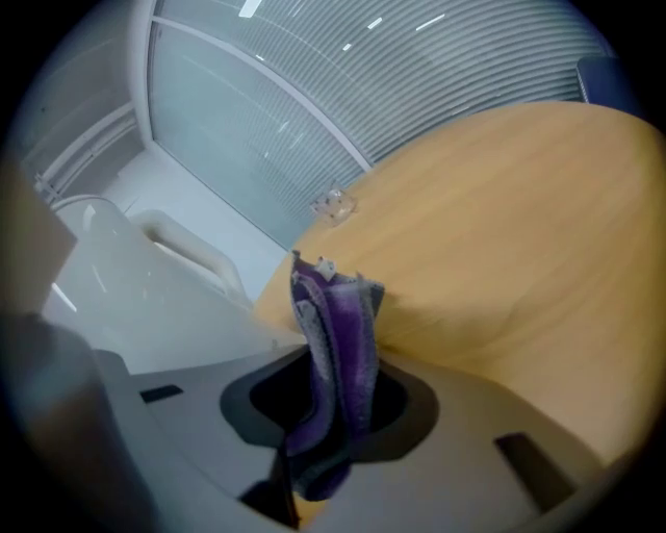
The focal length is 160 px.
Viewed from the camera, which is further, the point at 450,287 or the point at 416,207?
the point at 416,207

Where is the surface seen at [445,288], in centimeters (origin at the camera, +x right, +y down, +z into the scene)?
(9.0, 1.9, 11.0)

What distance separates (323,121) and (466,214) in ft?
2.11

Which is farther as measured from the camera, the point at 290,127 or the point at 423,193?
the point at 290,127

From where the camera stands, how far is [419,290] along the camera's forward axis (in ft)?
0.41

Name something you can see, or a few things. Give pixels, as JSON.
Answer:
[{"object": "purple cloth", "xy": [338, 334]}]

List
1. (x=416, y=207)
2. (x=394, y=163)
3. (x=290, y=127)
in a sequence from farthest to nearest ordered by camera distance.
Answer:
1. (x=290, y=127)
2. (x=394, y=163)
3. (x=416, y=207)

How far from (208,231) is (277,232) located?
62.6 cm

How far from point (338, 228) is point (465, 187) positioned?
0.869 ft

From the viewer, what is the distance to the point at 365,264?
206 mm

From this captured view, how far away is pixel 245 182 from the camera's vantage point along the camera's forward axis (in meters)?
0.92

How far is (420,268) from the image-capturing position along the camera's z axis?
141 millimetres

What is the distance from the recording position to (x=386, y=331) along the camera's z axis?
0.12m

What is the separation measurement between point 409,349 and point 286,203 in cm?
105.0

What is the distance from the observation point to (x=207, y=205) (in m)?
1.12

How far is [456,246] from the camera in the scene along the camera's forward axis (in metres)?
0.12

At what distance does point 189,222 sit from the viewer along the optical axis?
1.07 m

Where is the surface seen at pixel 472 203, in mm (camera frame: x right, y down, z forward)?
(151, -67, 131)
